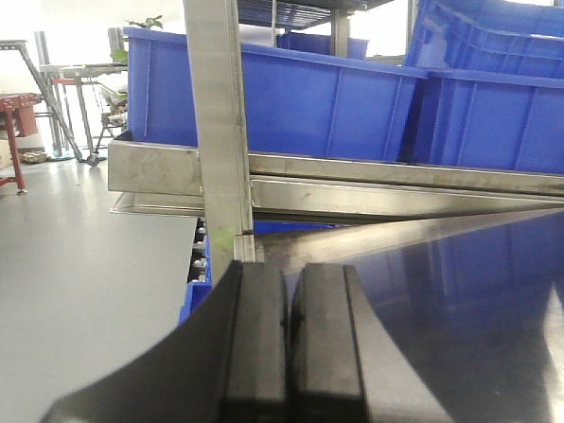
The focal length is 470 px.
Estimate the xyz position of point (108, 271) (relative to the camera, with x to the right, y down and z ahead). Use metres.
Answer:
(-0.747, 0.255, 2.017)

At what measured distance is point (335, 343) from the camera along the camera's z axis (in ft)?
0.277

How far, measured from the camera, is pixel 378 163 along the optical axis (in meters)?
0.675

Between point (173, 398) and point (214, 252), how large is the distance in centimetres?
56.7

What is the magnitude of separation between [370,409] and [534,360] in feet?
1.099

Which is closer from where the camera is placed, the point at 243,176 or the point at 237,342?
the point at 237,342

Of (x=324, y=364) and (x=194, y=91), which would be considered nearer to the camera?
(x=324, y=364)

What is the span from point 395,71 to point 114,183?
446 millimetres

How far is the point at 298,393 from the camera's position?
0.074 metres

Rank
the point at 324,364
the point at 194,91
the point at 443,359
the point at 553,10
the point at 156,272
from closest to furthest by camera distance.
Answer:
the point at 324,364, the point at 443,359, the point at 194,91, the point at 553,10, the point at 156,272

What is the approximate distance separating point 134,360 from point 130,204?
614mm

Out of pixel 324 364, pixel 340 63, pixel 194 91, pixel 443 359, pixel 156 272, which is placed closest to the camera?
pixel 324 364

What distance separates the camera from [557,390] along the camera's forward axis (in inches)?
12.35

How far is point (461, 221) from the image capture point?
661 millimetres

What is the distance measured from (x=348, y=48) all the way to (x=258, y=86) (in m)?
0.711

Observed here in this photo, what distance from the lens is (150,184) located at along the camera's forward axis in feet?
2.069

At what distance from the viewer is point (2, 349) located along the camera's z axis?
4.801 feet

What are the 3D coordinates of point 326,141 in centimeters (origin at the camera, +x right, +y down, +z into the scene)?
(7.2, -11.3, 74.7)

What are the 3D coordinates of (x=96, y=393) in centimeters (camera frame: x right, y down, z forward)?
(-2.6, 2.5, 6.6)

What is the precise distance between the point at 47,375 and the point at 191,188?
1.011m

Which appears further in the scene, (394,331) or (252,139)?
(252,139)

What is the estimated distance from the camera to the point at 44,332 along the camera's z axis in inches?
61.36

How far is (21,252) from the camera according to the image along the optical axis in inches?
88.95
